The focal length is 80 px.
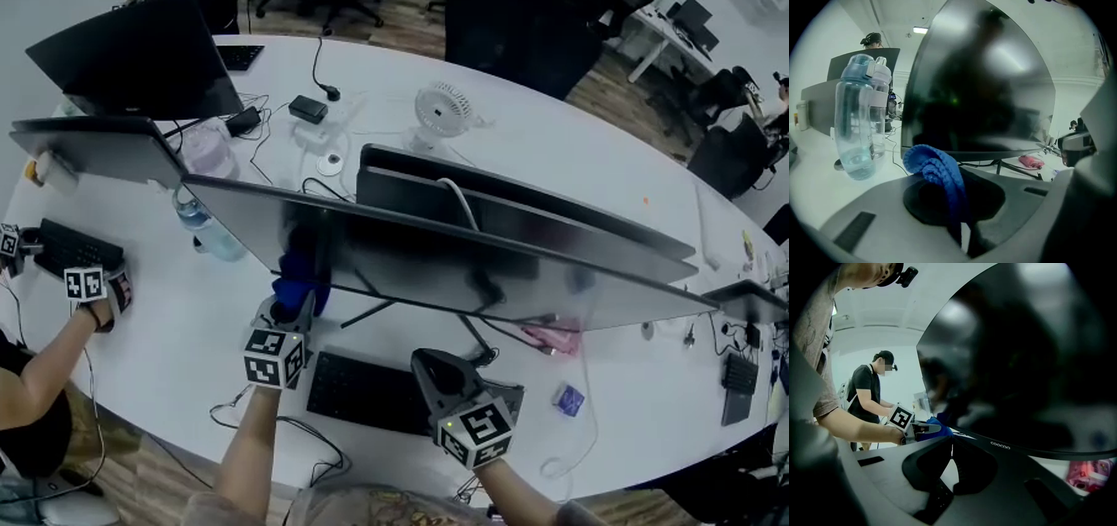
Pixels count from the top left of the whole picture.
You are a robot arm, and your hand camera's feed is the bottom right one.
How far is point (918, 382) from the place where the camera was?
2.061 m

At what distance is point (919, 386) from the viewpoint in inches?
82.22

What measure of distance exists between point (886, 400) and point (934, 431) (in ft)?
6.476

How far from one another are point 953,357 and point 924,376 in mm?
194

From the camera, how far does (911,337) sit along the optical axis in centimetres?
201.4

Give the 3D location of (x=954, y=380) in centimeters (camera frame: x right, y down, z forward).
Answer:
(0.4, -3.8, 18.6)

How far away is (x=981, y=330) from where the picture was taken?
0.332 ft

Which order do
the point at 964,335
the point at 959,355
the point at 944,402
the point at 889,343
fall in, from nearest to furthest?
1. the point at 964,335
2. the point at 959,355
3. the point at 944,402
4. the point at 889,343

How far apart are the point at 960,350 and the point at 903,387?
2113mm

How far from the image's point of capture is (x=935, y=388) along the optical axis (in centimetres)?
26.9

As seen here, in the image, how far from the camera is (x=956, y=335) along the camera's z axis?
5.56 inches

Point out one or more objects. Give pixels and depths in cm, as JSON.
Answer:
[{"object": "cloth", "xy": [942, 430], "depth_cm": 31.9}]

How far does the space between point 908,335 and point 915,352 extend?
2.423 feet

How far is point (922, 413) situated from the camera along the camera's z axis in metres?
0.937

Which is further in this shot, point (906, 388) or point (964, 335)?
point (906, 388)

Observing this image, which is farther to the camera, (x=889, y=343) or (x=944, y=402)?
(x=889, y=343)

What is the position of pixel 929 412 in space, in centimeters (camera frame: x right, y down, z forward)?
(-16.6, 11.9, 52.8)

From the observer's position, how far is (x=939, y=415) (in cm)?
31.2
